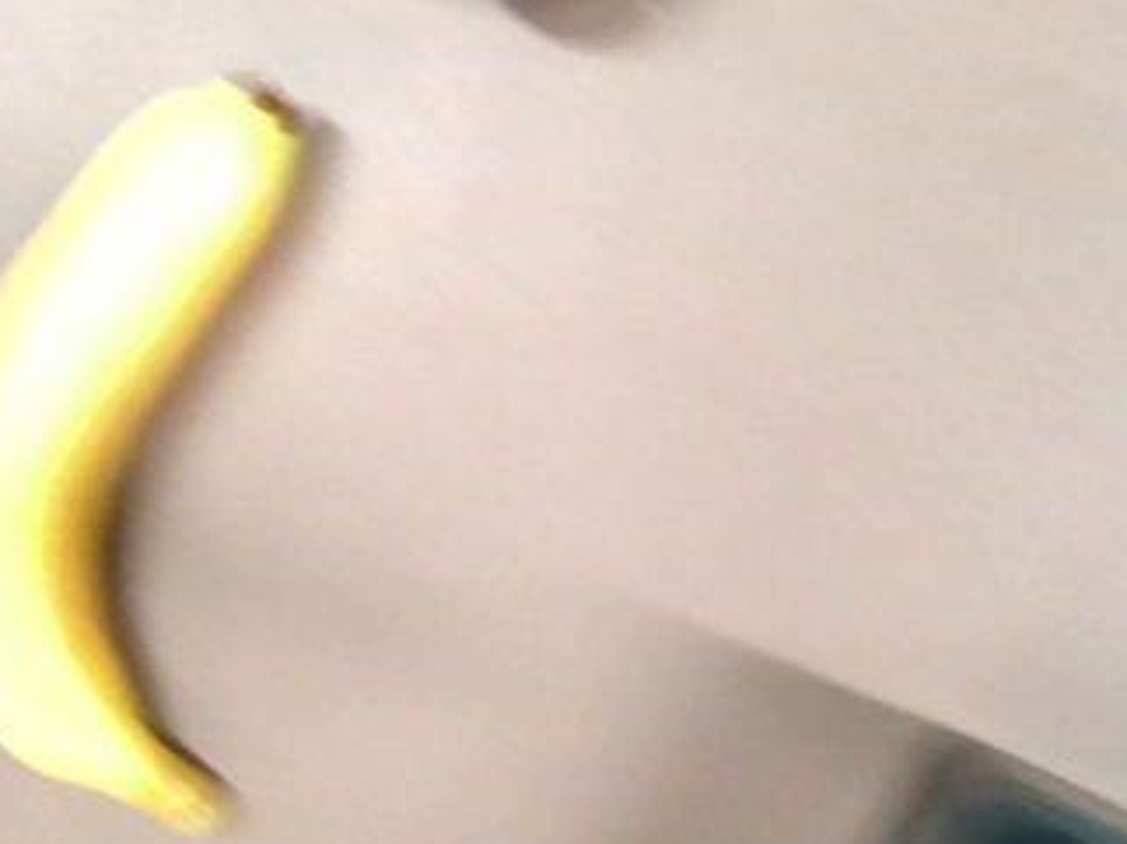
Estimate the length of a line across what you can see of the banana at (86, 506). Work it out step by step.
Actual span ≈ 17.7 cm
Edges: (55, 777), (133, 116)
Span in pixels = √((133 − 55)² + (777 − 116)²) = 666 px
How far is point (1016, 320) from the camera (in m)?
0.324
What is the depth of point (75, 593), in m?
0.353
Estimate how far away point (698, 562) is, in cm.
34.4
